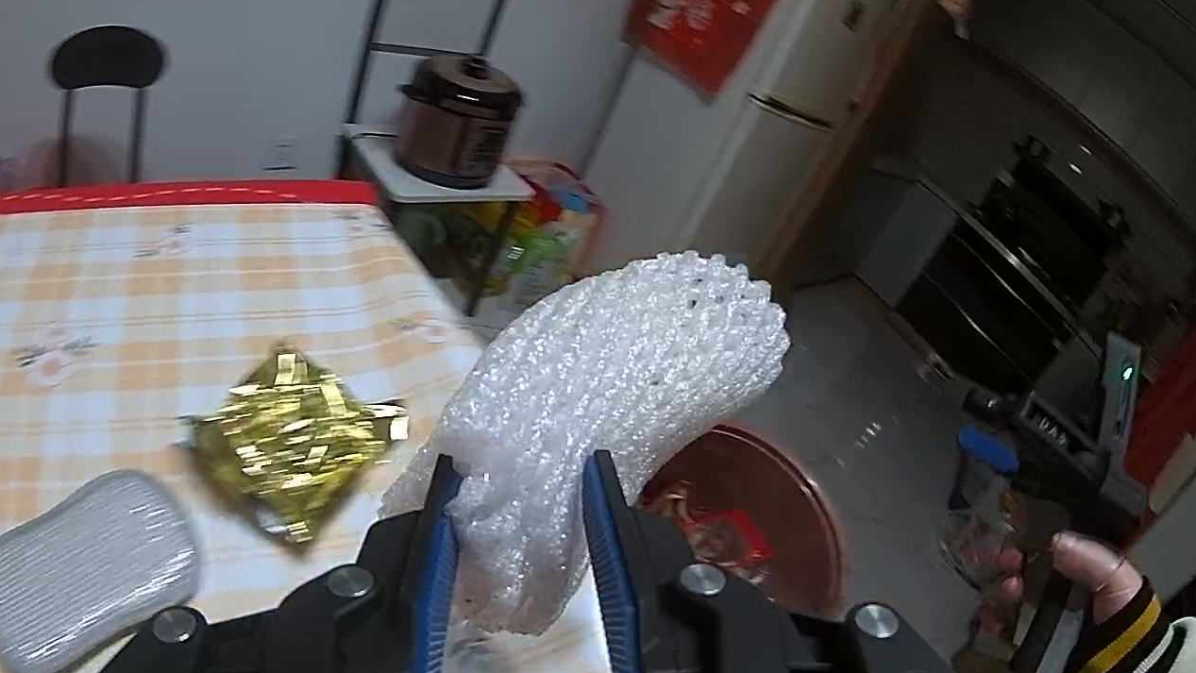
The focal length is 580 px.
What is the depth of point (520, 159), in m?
1.882
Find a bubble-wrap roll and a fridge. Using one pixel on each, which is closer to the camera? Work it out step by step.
Bubble-wrap roll: at (629, 361), depth ≈ 13.9 cm
Fridge: at (687, 169), depth ≈ 152.7 cm
Compare the depths: 13.9 < 152.7
Answer: bubble-wrap roll
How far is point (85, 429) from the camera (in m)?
0.312
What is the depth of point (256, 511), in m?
0.308
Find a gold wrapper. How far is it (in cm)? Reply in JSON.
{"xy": [288, 442], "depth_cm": 34.5}
